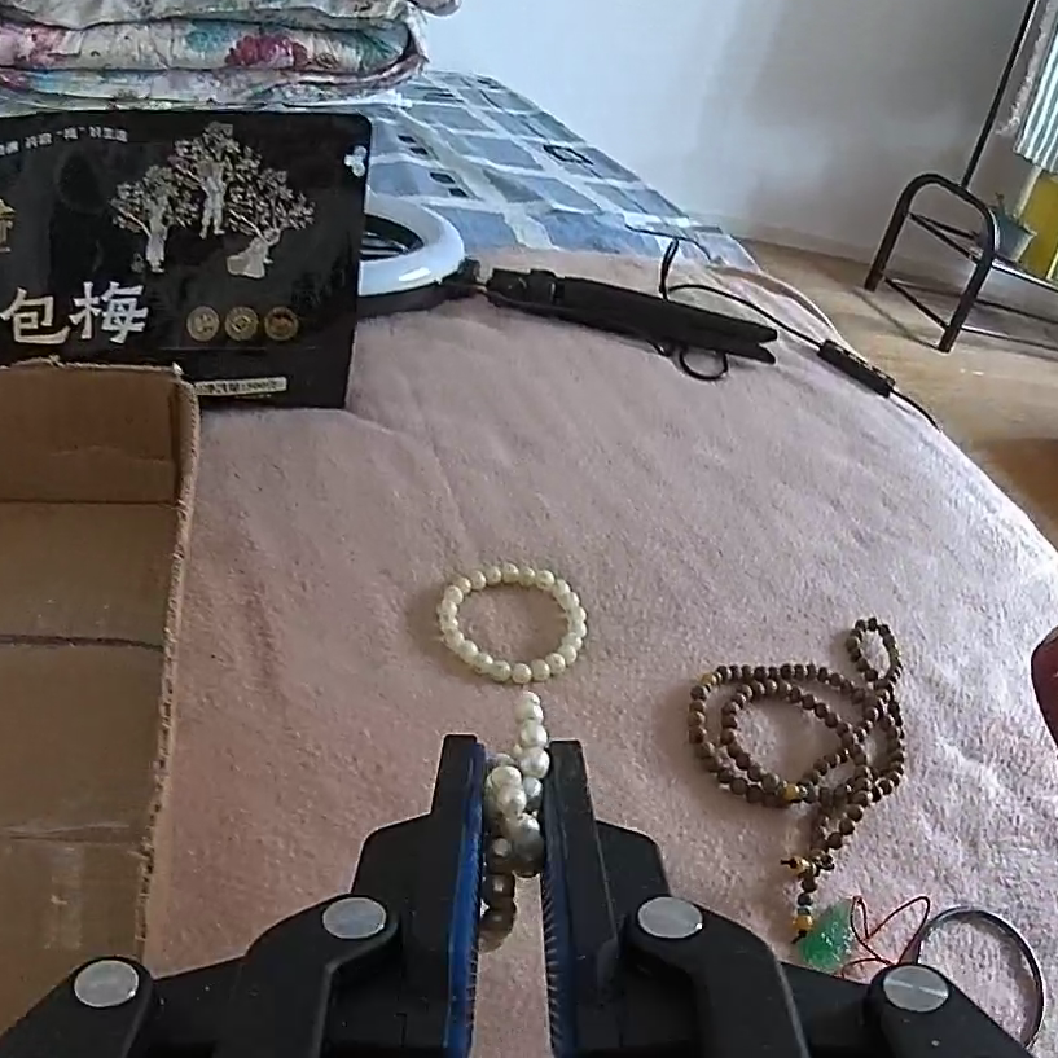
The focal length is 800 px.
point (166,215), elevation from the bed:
9.9 cm
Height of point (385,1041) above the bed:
15.0 cm
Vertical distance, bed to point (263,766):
0.0 cm
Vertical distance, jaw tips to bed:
11.6 cm
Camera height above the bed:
22.7 cm
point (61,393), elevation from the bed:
5.6 cm
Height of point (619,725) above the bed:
0.0 cm
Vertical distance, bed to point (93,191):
11.1 cm
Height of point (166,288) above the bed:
6.4 cm
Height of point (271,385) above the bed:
1.7 cm
